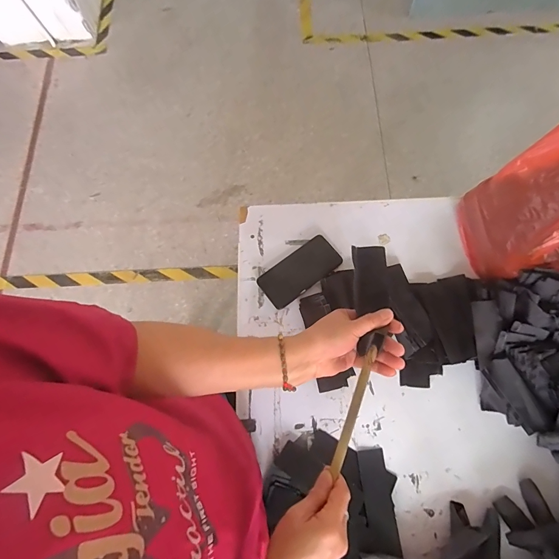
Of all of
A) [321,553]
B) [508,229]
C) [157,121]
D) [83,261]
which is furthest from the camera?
[157,121]

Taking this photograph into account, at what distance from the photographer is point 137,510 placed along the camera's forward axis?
0.251 meters

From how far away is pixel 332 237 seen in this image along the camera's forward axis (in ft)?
2.298

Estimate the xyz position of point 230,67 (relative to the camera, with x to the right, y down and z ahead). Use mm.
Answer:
(-278, -1227, 1956)

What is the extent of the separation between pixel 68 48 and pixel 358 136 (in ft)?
5.737

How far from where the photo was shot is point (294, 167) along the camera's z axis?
1.649 m

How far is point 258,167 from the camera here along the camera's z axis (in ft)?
5.538

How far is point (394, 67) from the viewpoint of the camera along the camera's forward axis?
1816mm

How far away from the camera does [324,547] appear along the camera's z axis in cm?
35.2

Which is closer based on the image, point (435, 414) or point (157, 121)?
point (435, 414)

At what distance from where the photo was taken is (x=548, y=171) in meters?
0.500

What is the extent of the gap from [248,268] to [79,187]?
1395 mm

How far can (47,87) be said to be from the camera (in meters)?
1.888

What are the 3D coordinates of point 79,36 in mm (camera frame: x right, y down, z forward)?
(-1194, -1464, 2086)

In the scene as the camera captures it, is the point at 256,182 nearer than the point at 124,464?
No

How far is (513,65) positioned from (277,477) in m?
2.434

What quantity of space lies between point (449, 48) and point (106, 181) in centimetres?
203.3

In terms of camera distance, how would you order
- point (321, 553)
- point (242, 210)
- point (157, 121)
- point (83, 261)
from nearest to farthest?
1. point (321, 553)
2. point (242, 210)
3. point (83, 261)
4. point (157, 121)

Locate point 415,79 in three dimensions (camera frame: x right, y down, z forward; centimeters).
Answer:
(75.5, -111.2, 181.7)

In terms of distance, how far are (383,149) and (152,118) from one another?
3.978ft

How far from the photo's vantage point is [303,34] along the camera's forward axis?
76.81 inches

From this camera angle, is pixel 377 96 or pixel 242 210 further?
pixel 377 96

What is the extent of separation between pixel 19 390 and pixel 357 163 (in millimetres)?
1619
